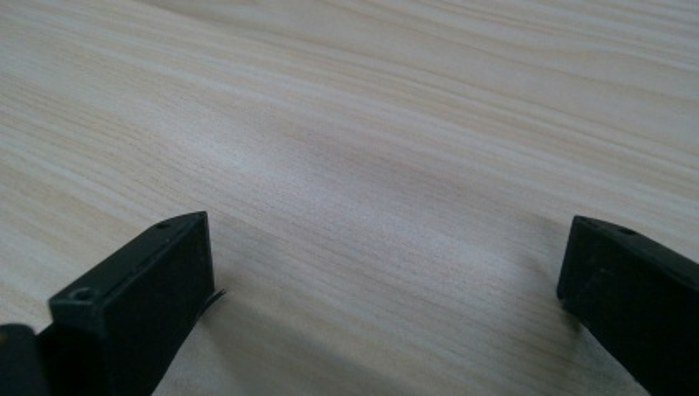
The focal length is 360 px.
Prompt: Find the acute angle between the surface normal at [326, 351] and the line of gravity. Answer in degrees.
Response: 0

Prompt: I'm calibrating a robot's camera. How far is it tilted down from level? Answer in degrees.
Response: 65

